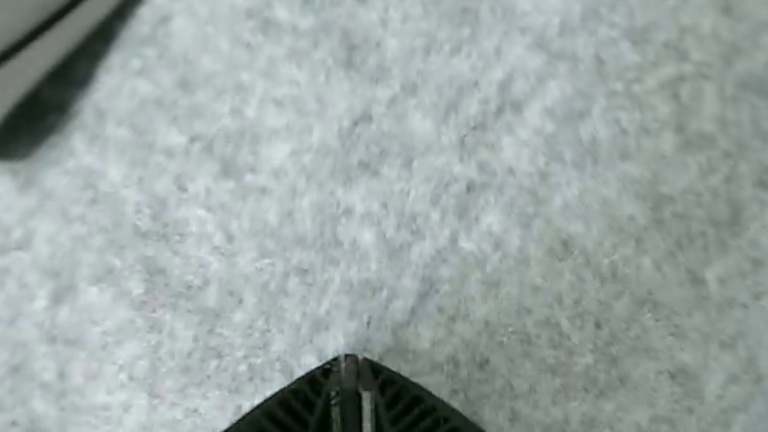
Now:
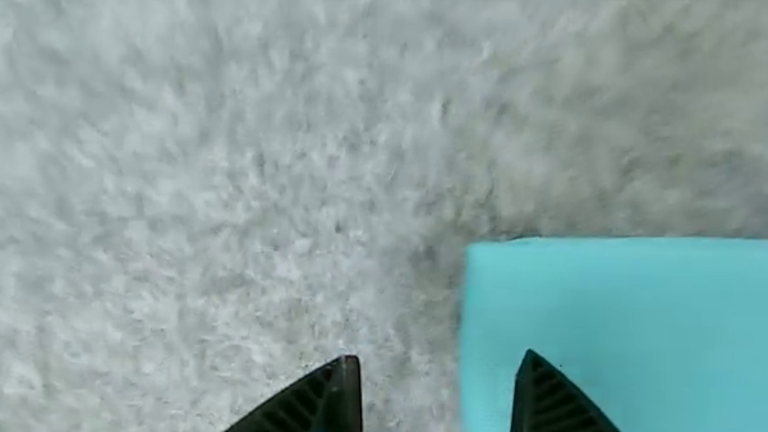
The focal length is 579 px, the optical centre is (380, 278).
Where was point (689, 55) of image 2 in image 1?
out of view
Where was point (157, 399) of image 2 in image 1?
[595, 208]
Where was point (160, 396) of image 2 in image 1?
[600, 205]
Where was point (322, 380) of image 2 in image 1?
on the gripper
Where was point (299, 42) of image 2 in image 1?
out of view
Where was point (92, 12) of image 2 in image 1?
out of view
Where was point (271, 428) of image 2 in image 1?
on the gripper
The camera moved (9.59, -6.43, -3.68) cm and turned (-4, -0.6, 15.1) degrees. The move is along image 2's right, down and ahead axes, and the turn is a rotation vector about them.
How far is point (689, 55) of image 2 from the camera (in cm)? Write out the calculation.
Match in image 1: out of view, so can't triangulate
Estimated depth ≈ 13.5 cm
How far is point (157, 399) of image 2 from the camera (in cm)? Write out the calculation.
Match in image 1: (595, 208)
Lens distortion: small
Without the rotation = (595, 208) rotated by (4, 0.6, -15.1) degrees = (573, 111)
Shift in x = 573 - 157 = 416 px
Pixels from centre = 573 - 380 = 193 px
Depth = (focal length · move right - pixels from centre · move ahead) / shift = (579 · 9.59 - 193 · (-3.68)) / 416 = (5552.61 - (-710.24)) / 416 = 6262.85 / 416 = 15.1 cm
